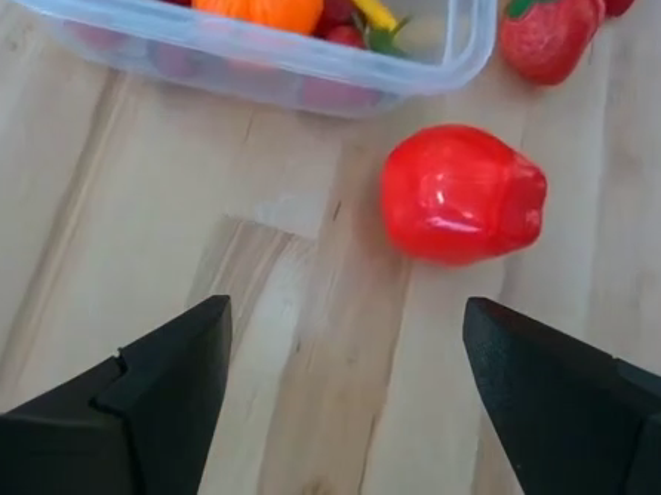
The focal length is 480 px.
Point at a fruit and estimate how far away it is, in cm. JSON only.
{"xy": [461, 184], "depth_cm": 17.1}
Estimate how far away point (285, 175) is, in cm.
20.8
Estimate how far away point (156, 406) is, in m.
0.066
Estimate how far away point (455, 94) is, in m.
0.238
